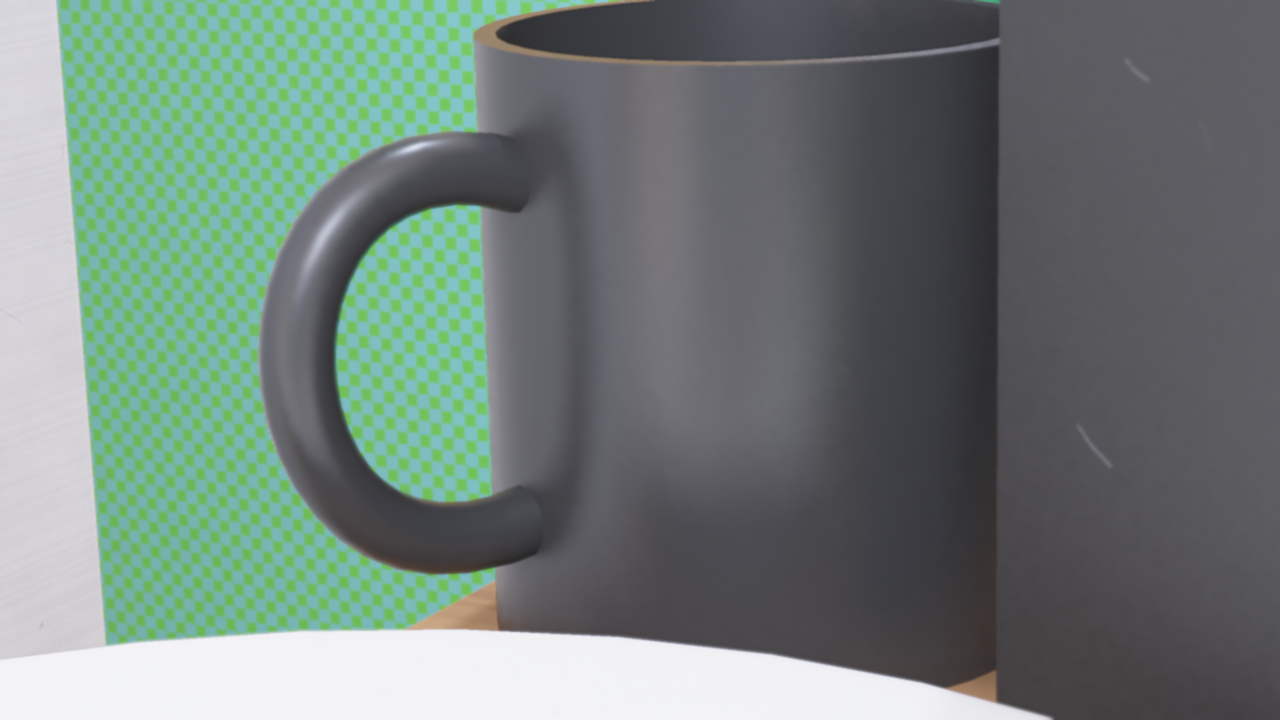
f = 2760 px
depth reading for the mug @ (699, 330) ... 35.0 centimeters
the surface at (1177, 638) camera depth ... 30.6 centimeters
estimated depth of the surface at (454, 62) ... 157.3 centimeters
true distance the mug @ (699, 330) to the surface at (1275, 381) ... 8.6 centimeters
distance between the surface at (454, 62) and the surface at (319, 213) ... 123.5 centimeters
viewer distance to the surface at (1275, 381) ... 28.7 centimeters
shallower of the surface at (319, 213) and the surface at (1229, 258) ... the surface at (1229, 258)
